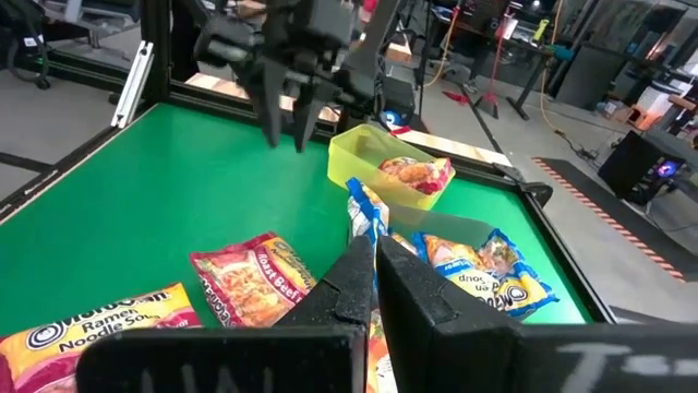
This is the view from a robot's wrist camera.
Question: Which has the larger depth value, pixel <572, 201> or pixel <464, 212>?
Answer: pixel <572, 201>

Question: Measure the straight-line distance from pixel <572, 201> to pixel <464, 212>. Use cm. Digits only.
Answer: 260.7

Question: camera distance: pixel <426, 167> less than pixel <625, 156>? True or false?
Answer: True

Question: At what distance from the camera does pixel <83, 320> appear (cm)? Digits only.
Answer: 27.1

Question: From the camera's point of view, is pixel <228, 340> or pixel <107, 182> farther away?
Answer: pixel <107, 182>

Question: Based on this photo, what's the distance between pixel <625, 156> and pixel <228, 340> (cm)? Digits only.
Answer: 390.0

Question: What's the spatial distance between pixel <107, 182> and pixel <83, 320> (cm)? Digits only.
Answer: 23.1

